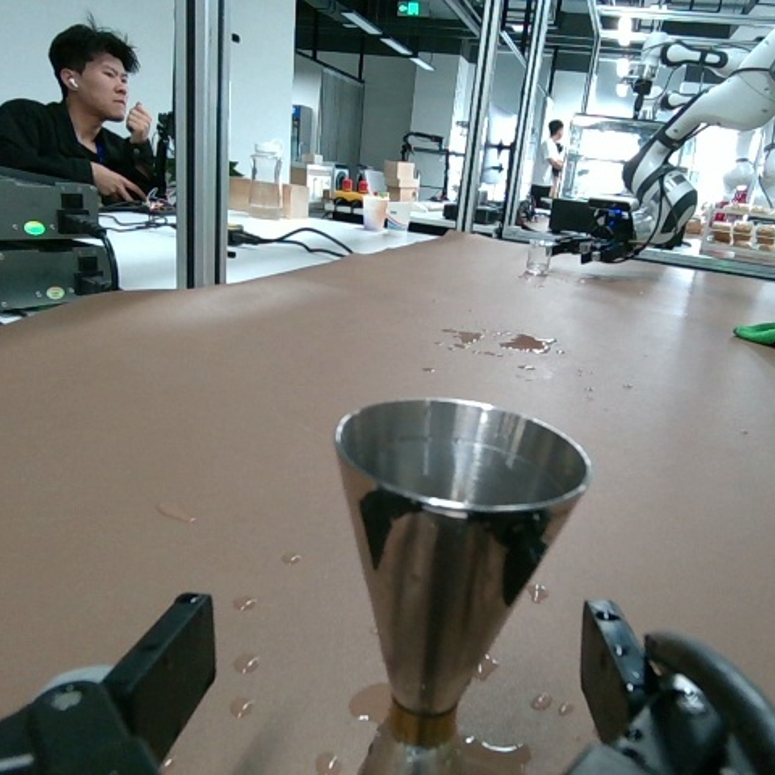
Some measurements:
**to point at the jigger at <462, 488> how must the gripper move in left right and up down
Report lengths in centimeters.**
Right: 1.6 cm, up: 4.5 cm

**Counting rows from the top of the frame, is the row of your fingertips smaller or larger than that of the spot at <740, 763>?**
Smaller

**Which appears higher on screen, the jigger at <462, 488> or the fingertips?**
The jigger at <462, 488>

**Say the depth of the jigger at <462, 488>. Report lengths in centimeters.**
13.1 cm

